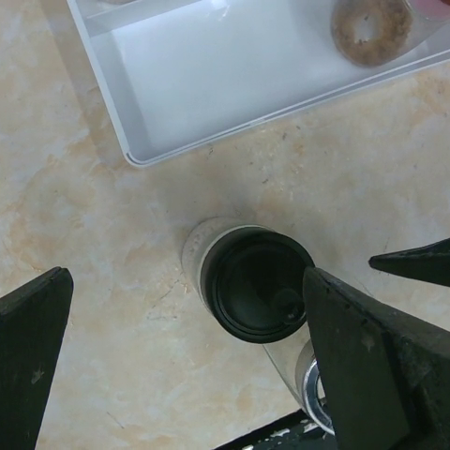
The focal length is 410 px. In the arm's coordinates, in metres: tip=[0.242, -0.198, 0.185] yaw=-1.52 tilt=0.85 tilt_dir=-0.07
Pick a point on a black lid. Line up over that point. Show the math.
Black lid: pixel (257, 262)
Spot straight below the gripper: (157, 243)
Gap right in the image: about 0.047 m
Gap up in the image: about -0.002 m
Image right, in the arm's axes = (cos(yaw), sin(yaw)) = (cos(-1.52), sin(-1.52)) = (0.051, -0.999)
Image up, in the arm's axes = (-sin(yaw), cos(yaw)) = (0.999, 0.051)
Move = gap right * image right + gap up * image up = 0.047 * (0.051, -0.999) + (-0.002) * (0.999, 0.051) = (0.000, -0.047) m
New position = tip + move = (0.242, -0.198) + (0.000, -0.047) = (0.242, -0.245) m
Length of the move = sqrt(0.000^2 + (-0.047)^2) = 0.047 m
Lined up before the move (within 0.02 m)? 0.047 >= 0.02, so no
